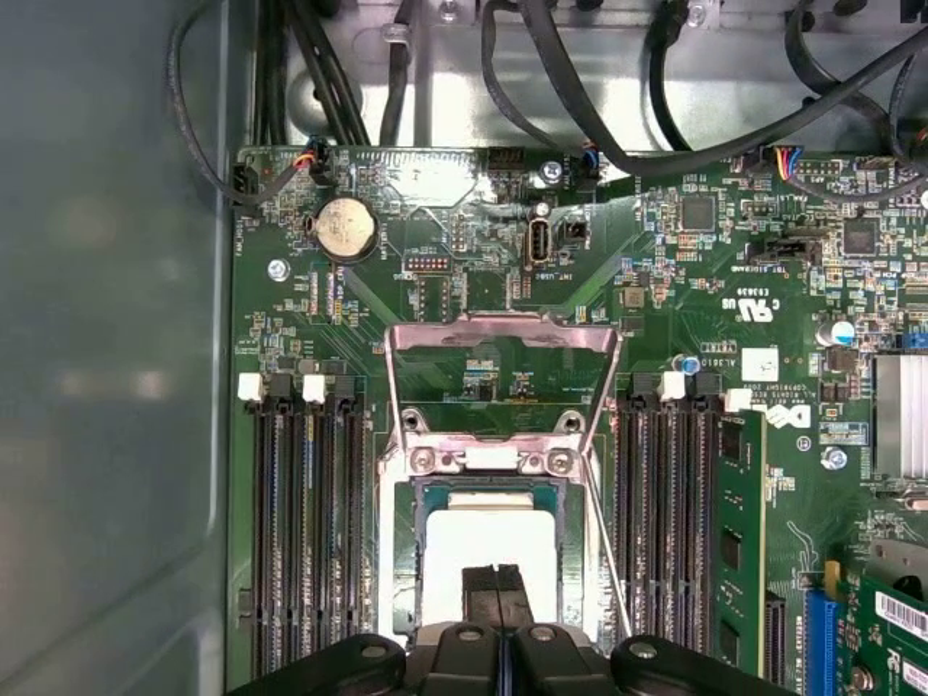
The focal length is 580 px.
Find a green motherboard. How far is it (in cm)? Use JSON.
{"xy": [751, 319], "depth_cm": 20.1}
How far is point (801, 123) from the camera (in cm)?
18.9
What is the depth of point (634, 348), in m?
0.200
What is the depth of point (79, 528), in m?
0.123
